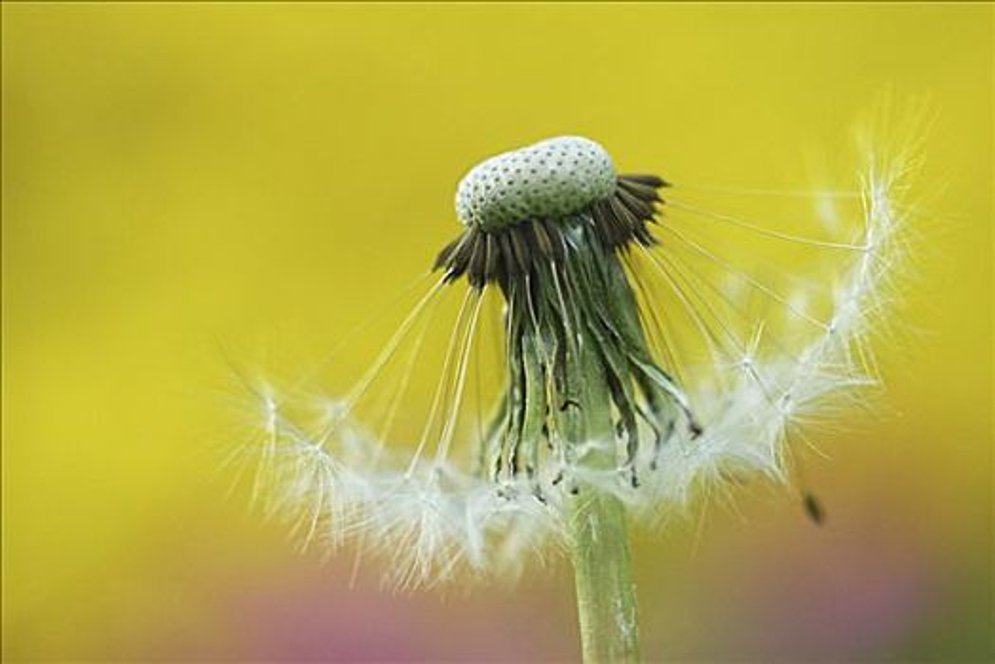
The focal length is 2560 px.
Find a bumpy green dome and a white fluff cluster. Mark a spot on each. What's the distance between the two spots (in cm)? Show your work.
Bumpy green dome: at (536, 183), depth ≈ 13.2 cm
White fluff cluster: at (530, 524), depth ≈ 14.9 cm
Offset in the image plane ≈ 1.9 cm
Depth offset = 14.9 - 13.2 = 1.7 cm
Distance = √(offset in the image plane² + depth offset²) = √(1.9² + 1.7²) = 2.5 cm
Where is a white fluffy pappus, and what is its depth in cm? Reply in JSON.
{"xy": [695, 319], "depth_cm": 14.5}
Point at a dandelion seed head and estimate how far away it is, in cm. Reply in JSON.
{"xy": [650, 410], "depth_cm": 13.7}
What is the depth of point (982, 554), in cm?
19.4
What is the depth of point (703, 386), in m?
0.155
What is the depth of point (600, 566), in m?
0.130
